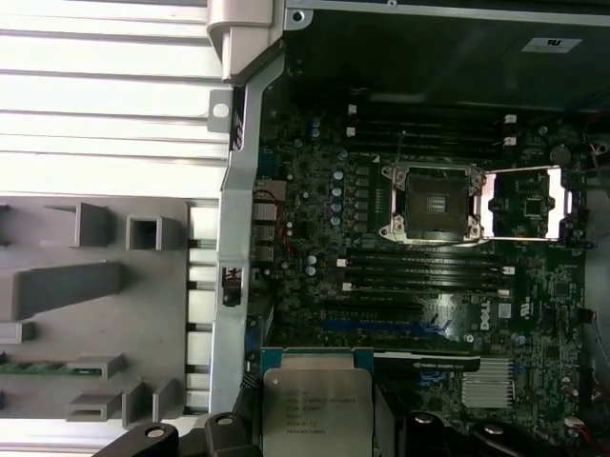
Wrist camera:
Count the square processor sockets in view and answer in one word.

One

Looking at this photo, what's the depth of pixel (567, 180) in m? A rough figure will do.

0.35 meters

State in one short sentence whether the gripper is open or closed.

The gripper is closed around a square chip.

Along the viewing direction, how far away is the cpu seen at (315, 412) in m? A rough figure will do.

0.14 meters

Based on this photo, what's the distance between pixel (78, 142) and the cpu seen at (315, 412) in m? A rough figure will do.

0.35 meters

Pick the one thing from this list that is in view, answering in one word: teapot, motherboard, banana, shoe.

Motherboard

So how far away from us is pixel (78, 142) in this picture in m? A rough figure will do.

0.36 meters

